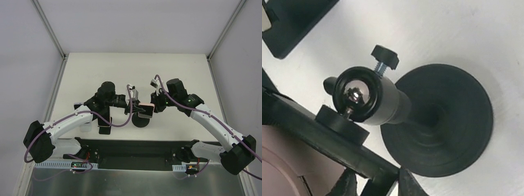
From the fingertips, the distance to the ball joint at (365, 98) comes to 0.038 metres.
